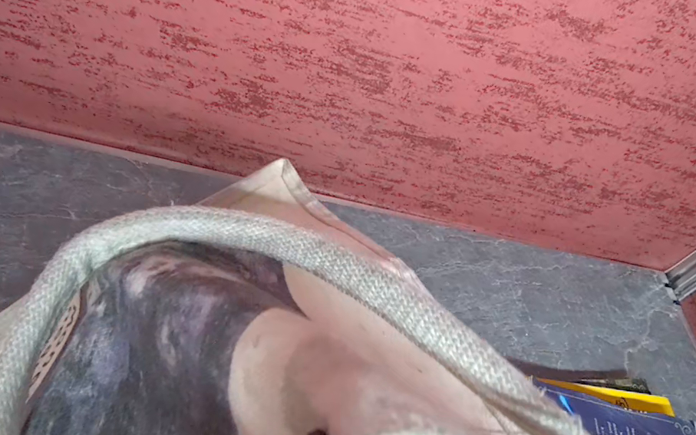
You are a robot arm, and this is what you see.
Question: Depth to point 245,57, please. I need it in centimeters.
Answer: It's 55.6 cm away.

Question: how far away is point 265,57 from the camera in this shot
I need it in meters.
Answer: It's roughly 0.556 m from the lens.

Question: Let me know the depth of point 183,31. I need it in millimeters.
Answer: 530 mm or so.

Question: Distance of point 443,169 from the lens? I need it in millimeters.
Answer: 700 mm, roughly.

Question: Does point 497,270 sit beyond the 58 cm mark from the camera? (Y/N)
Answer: Y

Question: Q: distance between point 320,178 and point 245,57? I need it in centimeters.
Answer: They're about 20.6 cm apart.

